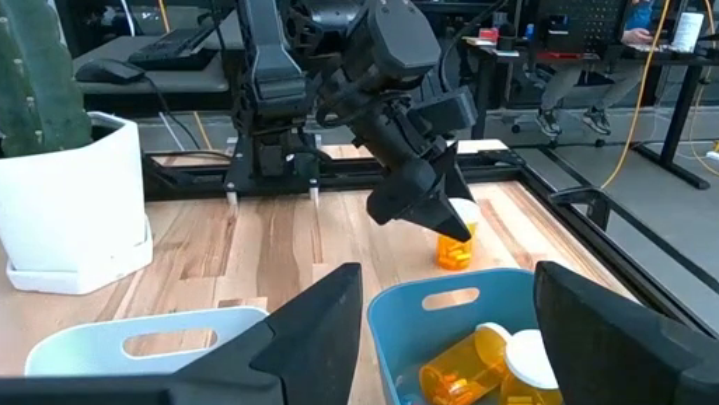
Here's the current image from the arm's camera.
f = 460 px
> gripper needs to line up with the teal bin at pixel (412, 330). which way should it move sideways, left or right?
Left.
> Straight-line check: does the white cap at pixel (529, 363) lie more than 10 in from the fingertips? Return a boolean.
False
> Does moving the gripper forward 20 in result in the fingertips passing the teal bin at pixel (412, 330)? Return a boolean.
True
